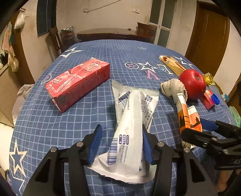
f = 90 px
The camera sees the white wrapper at pixel (132,120) at a depth of 97mm.
The 3D distance between the white wrapper at pixel (132,120) and the table at pixel (45,120) comes to 145mm.
Relative to the point at (119,137), the table at pixel (45,120) is further back by 32mm.
Between the point at (135,80) and the point at (116,55), the distance is 159mm.
The distance from the point at (129,91) to the point at (119,137) is 68mm.
Taking depth into account, the point at (64,45) and the point at (52,58) are 427mm apart.
In this image, the point at (52,58) is behind the point at (85,98) by roughly 1031mm.
